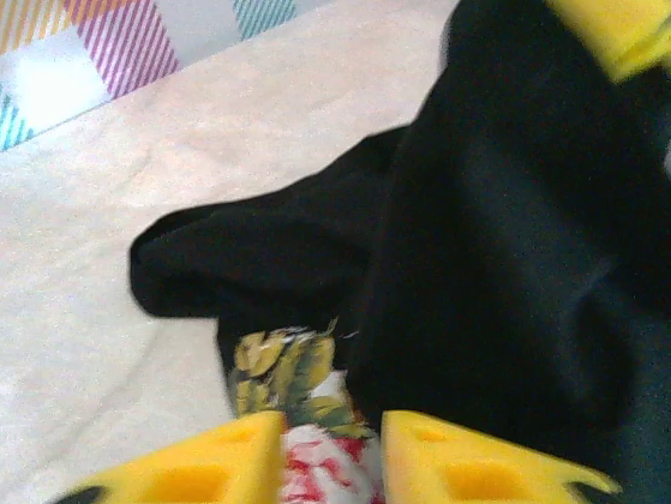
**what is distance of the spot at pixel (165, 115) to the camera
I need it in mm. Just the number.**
478

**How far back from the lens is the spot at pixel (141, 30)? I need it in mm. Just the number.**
504

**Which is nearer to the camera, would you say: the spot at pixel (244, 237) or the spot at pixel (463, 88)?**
spot at pixel (463, 88)

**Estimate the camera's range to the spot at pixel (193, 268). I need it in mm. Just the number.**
293

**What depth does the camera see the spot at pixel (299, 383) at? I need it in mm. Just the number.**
227

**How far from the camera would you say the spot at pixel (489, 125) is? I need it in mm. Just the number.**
111

